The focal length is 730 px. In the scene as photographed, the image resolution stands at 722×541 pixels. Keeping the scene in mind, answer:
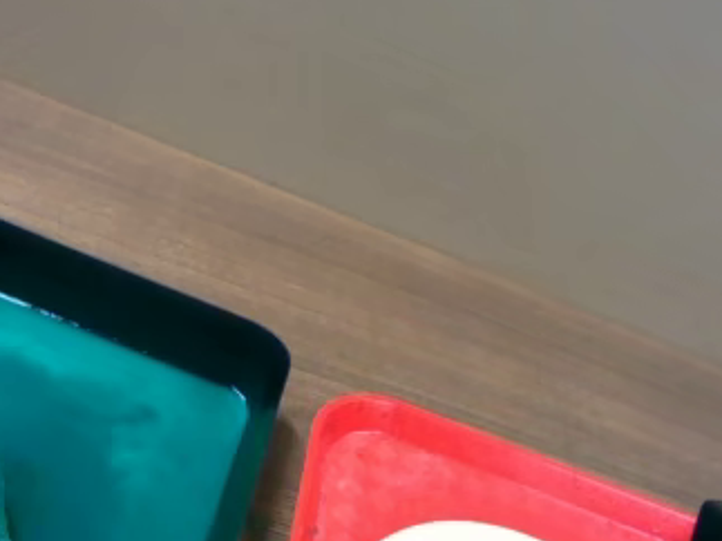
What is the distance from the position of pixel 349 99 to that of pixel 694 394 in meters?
0.368

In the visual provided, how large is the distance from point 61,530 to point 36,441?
0.046m

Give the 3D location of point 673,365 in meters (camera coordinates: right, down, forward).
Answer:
(0.269, 0.082, 0.635)

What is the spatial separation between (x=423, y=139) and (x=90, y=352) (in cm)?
33.7

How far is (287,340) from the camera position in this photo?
433mm

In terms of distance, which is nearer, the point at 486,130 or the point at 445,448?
the point at 445,448

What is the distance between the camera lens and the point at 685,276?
2.099 ft

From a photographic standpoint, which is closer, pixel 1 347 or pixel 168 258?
pixel 1 347

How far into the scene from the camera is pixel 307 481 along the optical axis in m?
0.325

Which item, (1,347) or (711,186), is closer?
(1,347)

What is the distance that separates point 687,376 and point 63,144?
536 mm

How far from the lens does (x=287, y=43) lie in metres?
0.562

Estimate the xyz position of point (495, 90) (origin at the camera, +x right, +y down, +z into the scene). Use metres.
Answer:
(0.103, -0.140, 0.572)

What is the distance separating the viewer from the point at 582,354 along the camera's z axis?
0.579 metres

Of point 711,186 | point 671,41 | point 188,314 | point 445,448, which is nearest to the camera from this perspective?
point 188,314

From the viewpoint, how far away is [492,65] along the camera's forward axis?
0.563m

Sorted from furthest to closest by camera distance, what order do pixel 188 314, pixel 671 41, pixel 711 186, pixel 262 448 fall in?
pixel 711 186, pixel 671 41, pixel 188 314, pixel 262 448

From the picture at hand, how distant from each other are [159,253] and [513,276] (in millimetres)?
323

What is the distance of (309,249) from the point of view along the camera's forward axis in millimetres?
544

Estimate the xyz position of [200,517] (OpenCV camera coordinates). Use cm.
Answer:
(-6.7, 10.2, 29.5)

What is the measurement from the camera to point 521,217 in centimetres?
62.0

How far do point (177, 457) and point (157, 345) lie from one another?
0.069 m

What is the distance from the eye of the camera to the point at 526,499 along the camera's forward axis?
393mm
